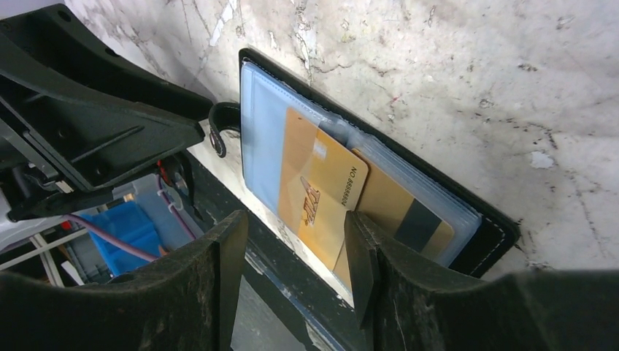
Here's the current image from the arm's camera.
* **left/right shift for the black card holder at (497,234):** right: 0.07 m
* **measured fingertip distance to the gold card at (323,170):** 0.03 m
